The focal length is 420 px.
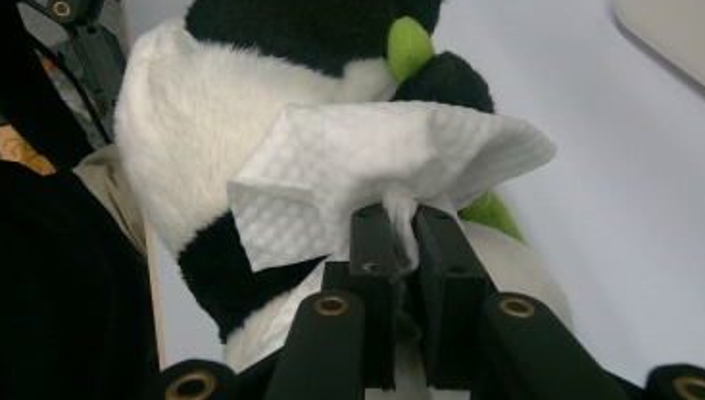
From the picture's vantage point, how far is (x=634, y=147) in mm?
250

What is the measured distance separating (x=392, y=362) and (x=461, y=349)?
0.01 m

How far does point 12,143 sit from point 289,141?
1.41m

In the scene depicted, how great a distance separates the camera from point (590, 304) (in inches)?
8.39

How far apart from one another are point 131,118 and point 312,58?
0.07 meters

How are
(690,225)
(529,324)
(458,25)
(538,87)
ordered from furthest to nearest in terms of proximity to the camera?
(458,25) > (538,87) > (690,225) > (529,324)

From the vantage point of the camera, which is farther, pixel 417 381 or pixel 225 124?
pixel 225 124

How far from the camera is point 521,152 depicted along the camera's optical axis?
0.387 ft

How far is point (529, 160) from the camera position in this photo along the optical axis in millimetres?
123

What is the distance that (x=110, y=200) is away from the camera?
38.1 cm

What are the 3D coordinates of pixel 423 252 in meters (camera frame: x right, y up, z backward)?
(0.015, -0.011, -0.088)

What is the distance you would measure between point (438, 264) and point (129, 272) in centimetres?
34.7

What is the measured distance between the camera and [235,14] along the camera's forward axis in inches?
5.87

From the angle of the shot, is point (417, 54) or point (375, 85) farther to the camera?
point (375, 85)

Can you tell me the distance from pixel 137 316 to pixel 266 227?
0.28 m

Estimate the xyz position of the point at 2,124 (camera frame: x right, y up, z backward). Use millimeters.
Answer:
(-994, 216, -1194)

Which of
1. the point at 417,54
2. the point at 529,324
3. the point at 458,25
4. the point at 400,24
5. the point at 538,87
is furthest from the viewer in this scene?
the point at 458,25

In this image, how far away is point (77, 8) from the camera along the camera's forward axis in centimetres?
16.8

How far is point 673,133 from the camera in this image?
25.1 centimetres

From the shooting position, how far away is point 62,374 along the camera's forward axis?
0.29 meters

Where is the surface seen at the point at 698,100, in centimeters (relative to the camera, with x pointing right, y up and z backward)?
(21.8, 6.2, -26.0)

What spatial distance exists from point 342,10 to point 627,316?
0.20 m

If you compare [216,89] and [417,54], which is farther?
[216,89]
